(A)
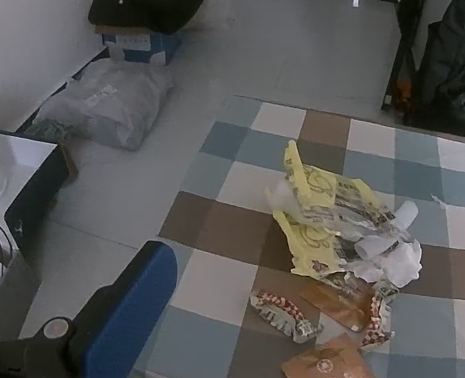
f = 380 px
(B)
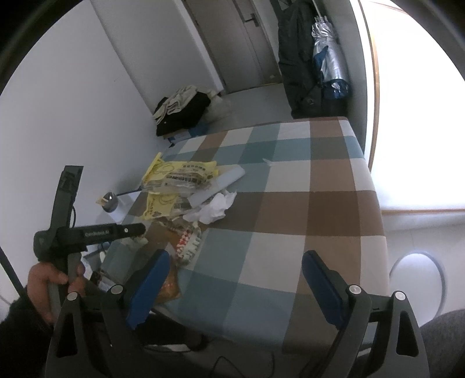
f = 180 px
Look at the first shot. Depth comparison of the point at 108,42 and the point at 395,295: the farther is the point at 108,42.
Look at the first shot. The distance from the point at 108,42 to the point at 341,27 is 46.2 in.
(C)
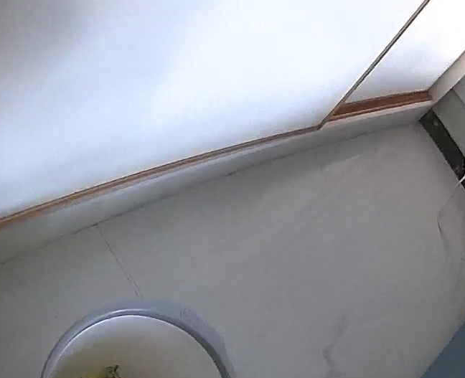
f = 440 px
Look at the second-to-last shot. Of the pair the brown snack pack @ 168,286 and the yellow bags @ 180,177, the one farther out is the yellow bags.
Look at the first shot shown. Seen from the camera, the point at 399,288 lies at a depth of 12.5 in.
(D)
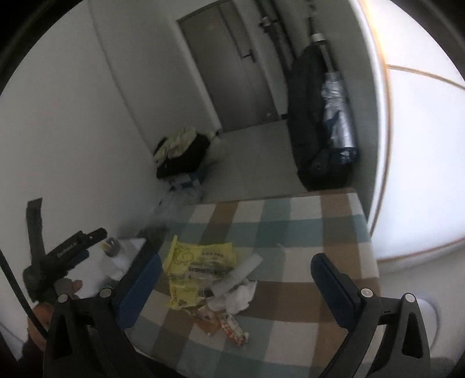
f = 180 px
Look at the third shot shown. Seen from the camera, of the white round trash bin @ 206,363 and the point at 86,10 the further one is the white round trash bin @ 206,363.
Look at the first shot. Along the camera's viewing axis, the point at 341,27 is 70.2 in out.
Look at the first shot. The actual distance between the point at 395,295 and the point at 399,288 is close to 0.6 in.
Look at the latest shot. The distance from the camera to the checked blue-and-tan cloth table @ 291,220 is 13.1 in.
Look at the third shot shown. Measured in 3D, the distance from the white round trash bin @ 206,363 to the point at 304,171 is 24.9 in.
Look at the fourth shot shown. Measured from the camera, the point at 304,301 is 8.3 in away.
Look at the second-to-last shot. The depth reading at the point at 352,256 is 36.2 in.
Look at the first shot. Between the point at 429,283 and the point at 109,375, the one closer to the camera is the point at 109,375.
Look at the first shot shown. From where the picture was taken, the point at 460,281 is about 12.3 in away.
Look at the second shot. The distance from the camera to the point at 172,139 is 56.7 in.
